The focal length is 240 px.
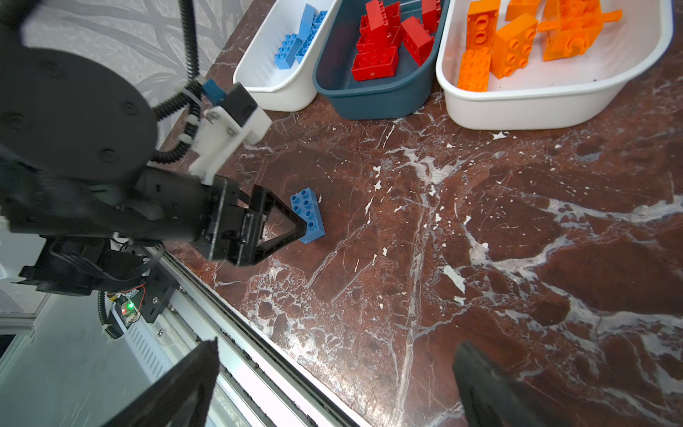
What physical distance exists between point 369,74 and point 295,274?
296 mm

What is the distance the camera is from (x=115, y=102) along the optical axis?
11.9 cm

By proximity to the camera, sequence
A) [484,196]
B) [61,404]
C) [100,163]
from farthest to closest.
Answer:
[61,404]
[484,196]
[100,163]

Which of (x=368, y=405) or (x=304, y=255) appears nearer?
(x=368, y=405)

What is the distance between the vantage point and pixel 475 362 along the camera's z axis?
7.9 cm

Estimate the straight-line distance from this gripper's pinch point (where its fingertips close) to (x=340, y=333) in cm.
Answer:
18.4

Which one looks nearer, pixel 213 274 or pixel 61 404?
pixel 213 274

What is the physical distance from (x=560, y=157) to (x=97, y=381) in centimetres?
70.2

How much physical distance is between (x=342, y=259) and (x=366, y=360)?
0.103 meters

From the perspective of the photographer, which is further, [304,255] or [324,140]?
[324,140]

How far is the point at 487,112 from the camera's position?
24.2 centimetres

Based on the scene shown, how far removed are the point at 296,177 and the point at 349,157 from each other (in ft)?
0.293

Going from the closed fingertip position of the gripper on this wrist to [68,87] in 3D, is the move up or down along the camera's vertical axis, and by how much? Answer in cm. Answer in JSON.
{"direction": "up", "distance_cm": 10.4}

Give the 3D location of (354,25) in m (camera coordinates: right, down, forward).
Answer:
(0.038, -0.301, 0.407)

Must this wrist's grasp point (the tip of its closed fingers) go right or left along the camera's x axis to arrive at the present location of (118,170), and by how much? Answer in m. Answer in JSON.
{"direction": "left", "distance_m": 0.100}

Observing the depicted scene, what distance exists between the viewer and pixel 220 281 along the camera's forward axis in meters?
0.365

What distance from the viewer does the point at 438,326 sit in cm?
22.9

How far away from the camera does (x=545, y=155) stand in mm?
242

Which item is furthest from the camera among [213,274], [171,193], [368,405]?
[213,274]

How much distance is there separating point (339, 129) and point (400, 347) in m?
0.286

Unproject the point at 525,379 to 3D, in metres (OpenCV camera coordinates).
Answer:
(0.154, 0.123, 0.192)

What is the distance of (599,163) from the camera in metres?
0.222

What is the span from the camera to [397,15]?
0.371 m

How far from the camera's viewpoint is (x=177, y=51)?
653mm

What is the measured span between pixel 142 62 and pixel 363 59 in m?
0.591

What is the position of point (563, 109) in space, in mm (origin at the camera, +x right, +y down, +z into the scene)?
(208, -89, 216)

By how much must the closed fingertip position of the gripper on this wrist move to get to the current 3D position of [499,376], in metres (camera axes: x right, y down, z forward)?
(0.050, -0.006, -0.024)
